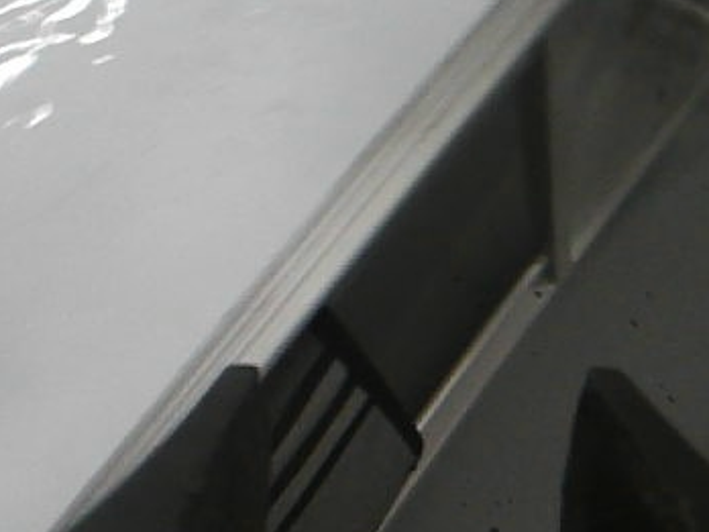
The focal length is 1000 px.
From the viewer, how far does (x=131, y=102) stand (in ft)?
0.84

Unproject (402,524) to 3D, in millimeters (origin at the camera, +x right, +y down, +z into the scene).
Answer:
(50, 260, 1060)

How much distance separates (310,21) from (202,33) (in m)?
0.03

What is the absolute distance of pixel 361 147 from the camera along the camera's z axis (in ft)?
0.95

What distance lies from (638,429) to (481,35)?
0.725ft

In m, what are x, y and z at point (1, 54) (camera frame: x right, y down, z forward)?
(-0.084, -0.051, 0.242)

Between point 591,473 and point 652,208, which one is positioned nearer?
point 591,473

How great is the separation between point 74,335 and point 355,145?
0.298 feet

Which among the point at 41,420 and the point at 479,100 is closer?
the point at 41,420

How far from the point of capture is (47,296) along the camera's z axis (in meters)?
0.26

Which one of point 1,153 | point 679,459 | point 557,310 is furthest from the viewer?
point 557,310

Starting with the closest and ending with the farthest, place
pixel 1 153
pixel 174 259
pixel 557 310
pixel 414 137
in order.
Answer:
pixel 1 153, pixel 174 259, pixel 414 137, pixel 557 310

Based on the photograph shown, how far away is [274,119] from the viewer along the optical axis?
27.6 cm

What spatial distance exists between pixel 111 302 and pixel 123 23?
0.233 feet

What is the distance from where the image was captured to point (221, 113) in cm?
26.9

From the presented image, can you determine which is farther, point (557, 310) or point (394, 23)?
point (557, 310)

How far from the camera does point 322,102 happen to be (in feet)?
0.93

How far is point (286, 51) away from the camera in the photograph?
0.27 meters

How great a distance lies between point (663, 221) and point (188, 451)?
3.614 feet

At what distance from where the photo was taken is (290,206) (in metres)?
0.28

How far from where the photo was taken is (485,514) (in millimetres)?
1045

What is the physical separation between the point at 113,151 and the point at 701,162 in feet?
3.31

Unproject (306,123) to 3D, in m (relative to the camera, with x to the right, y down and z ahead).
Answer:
(-0.014, -0.040, 0.281)
